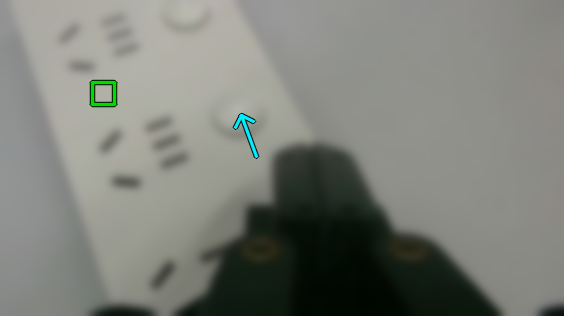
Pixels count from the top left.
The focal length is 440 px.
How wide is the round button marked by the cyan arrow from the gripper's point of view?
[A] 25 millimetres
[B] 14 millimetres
[B] 14 millimetres

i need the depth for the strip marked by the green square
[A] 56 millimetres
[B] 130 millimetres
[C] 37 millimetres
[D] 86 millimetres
[B] 130 millimetres

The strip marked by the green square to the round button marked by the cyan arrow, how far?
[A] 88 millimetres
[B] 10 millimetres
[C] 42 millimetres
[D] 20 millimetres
[C] 42 millimetres

